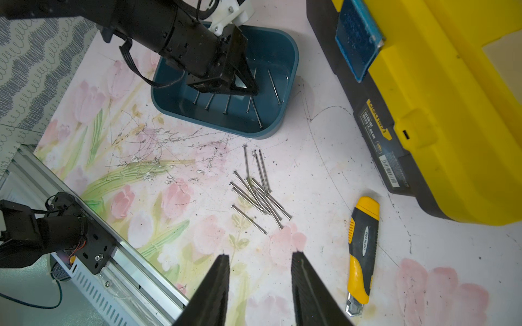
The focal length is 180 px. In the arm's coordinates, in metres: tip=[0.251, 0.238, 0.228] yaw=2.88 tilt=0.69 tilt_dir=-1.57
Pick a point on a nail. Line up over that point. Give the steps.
Nail: pixel (234, 207)
Where the gripper would land: (286, 219)
Gap right in the image ≈ -0.091 m
Gap up in the image ≈ 0.017 m
Image right, in the arm's axes = (cos(yaw), sin(yaw)) = (cos(2.88), sin(2.88)) = (-0.966, 0.259)
Image up, in the arm's axes = (-sin(yaw), cos(yaw)) = (-0.259, -0.966)
Move = gap right × image right + gap up × image up = -0.091 × (-0.966, 0.259) + 0.017 × (-0.259, -0.966) = (0.084, -0.040) m
New position = tip + move = (0.251, 0.238) + (0.084, -0.040) = (0.335, 0.198) m
Distance to move = √(0.084² + (-0.040)²) = 0.093 m
Lined up to begin with (within 0.02 m)? 0.093 ≥ 0.02, so no
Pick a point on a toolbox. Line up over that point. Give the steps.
Toolbox: pixel (435, 99)
Where the gripper would land: (286, 219)
Gap right in the image ≈ 0.120 m
Gap up in the image ≈ 0.098 m
Image right, in the arm's axes = (cos(yaw), sin(yaw)) = (cos(2.88), sin(2.88)) = (-0.966, 0.259)
Image up, in the arm's axes = (-sin(yaw), cos(yaw)) = (-0.259, -0.966)
Move = gap right × image right + gap up × image up = 0.120 × (-0.966, 0.259) + 0.098 × (-0.259, -0.966) = (-0.141, -0.064) m
New position = tip + move = (0.251, 0.238) + (-0.141, -0.064) = (0.110, 0.174) m
Distance to move = √((-0.141)² + (-0.064)²) = 0.155 m
Lined up to begin with (within 0.02 m)? 0.155 ≥ 0.02, so no
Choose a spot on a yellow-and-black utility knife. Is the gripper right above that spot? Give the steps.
Yellow-and-black utility knife: pixel (363, 231)
Where the gripper would land: (286, 219)
Gap right in the image ≈ 0.107 m
Gap up in the image ≈ -0.010 m
Image right, in the arm's axes = (cos(yaw), sin(yaw)) = (cos(2.88), sin(2.88)) = (-0.966, 0.259)
Image up, in the arm's axes = (-sin(yaw), cos(yaw)) = (-0.259, -0.966)
Move = gap right × image right + gap up × image up = 0.107 × (-0.966, 0.259) + (-0.010) × (-0.259, -0.966) = (-0.101, 0.037) m
New position = tip + move = (0.251, 0.238) + (-0.101, 0.037) = (0.150, 0.275) m
Distance to move = √((-0.101)² + 0.037²) = 0.108 m
Lined up (within 0.02 m)? 0.108 ≥ 0.02, so no
